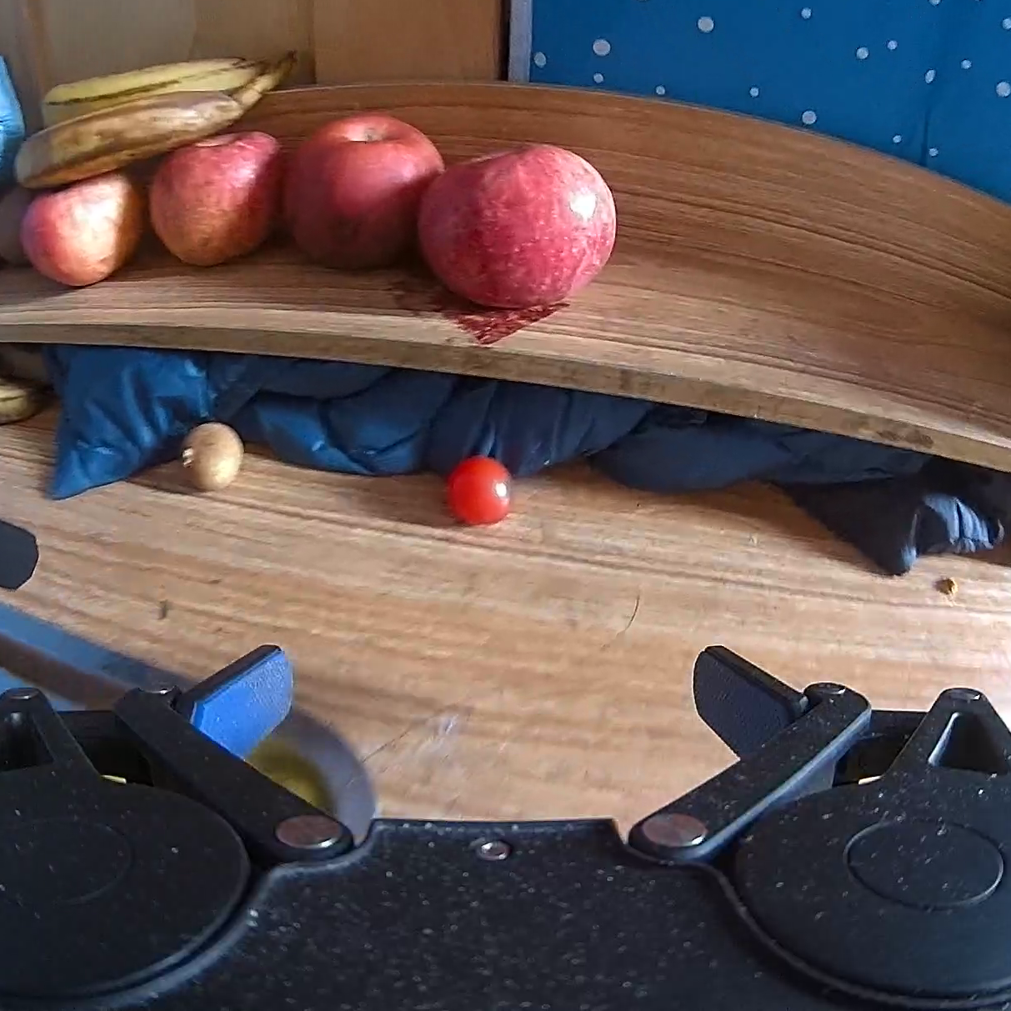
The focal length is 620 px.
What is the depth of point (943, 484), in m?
0.210
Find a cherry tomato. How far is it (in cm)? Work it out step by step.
Position in the image: (477, 486)
Edges: (479, 456), (479, 524)
Apparent size = 524 - 456 = 68 px
Actual size ~ 2.5 cm
Distance = focal length * actual size / apparent size = 620 * 2.5 / 68 = 22.8 cm
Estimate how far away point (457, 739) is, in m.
0.179
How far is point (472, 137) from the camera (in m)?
0.243
